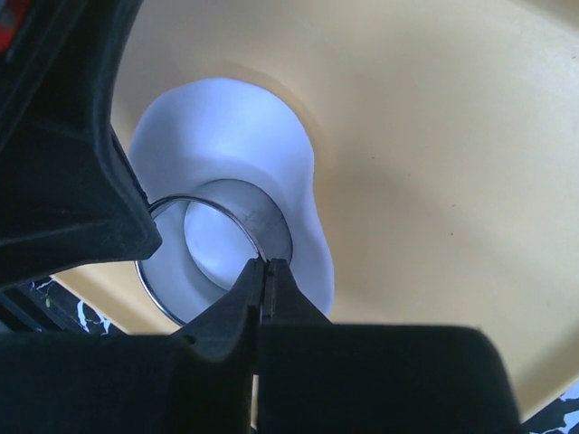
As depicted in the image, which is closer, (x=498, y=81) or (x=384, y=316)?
(x=498, y=81)

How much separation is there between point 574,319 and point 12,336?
16.8cm

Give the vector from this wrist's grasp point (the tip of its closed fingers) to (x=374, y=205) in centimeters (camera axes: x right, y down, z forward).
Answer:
(4.1, -2.3, 0.3)

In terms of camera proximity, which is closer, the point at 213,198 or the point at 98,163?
the point at 98,163

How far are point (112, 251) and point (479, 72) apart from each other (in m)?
0.14

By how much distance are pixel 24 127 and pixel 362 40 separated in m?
0.10

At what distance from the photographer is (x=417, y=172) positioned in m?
0.14

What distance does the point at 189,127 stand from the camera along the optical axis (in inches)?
6.26

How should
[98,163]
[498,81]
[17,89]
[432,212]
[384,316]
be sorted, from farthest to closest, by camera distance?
1. [384,316]
2. [432,212]
3. [498,81]
4. [98,163]
5. [17,89]

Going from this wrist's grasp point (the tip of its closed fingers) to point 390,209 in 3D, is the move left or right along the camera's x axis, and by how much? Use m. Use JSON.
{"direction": "right", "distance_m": 0.047}

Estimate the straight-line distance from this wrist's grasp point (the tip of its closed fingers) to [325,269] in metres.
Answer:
0.03

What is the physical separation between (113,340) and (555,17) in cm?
14.2

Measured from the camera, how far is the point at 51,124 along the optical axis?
8.4 cm

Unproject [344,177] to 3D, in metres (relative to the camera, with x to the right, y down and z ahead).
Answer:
(0.021, -0.015, 0.153)

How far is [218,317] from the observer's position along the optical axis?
8.7cm

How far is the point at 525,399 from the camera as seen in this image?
152 millimetres

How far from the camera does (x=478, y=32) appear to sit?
0.12m

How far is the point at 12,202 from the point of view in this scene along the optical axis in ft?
0.33

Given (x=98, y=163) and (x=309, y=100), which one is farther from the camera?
(x=309, y=100)

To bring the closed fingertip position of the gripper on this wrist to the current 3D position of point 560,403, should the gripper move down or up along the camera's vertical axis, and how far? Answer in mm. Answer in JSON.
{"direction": "down", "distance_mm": 56}

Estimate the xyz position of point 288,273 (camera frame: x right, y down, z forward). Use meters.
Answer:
(0.000, 0.018, 0.122)

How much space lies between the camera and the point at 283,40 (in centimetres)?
14.4

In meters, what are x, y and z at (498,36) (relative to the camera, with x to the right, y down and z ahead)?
(0.065, -0.056, 0.121)

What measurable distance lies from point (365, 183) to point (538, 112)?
0.06 m

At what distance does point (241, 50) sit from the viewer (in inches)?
5.94

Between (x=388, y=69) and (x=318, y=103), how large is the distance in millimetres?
27

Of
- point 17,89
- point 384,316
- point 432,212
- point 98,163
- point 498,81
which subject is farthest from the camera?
point 384,316
